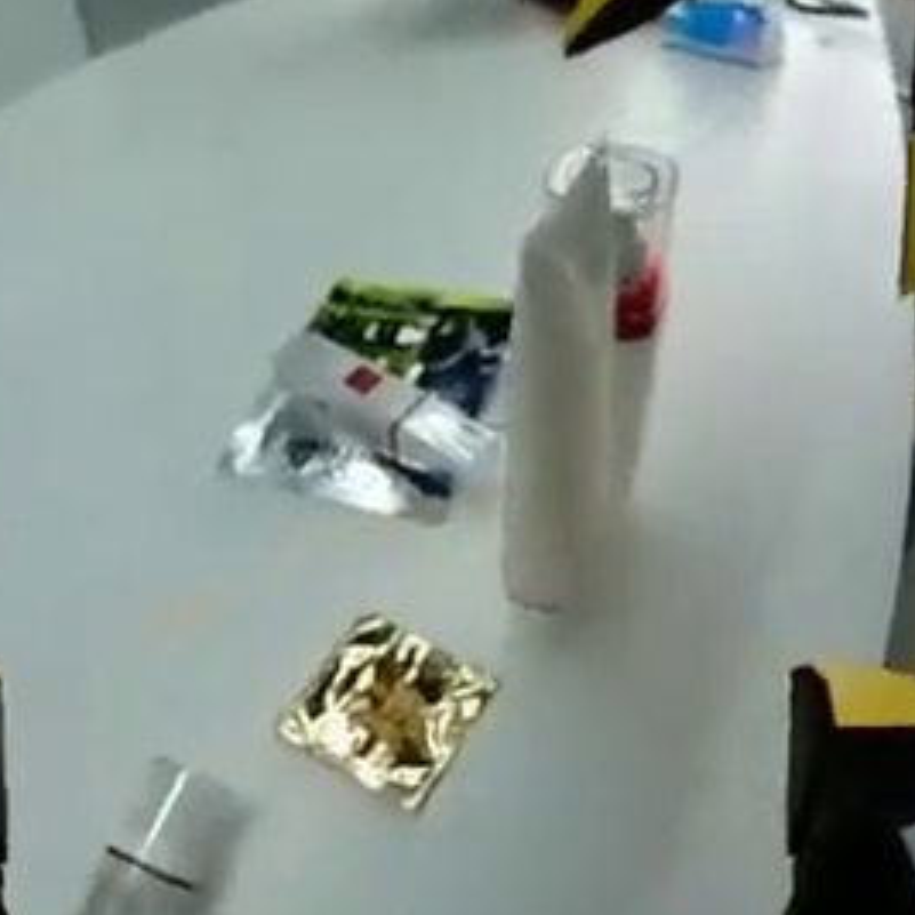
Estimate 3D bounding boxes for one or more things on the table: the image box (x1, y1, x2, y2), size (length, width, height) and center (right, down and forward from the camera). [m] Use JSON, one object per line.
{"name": "white tube", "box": [500, 154, 613, 610], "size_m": [0.040, 0.024, 0.179], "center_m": [0.034, 0.010, 0.219]}

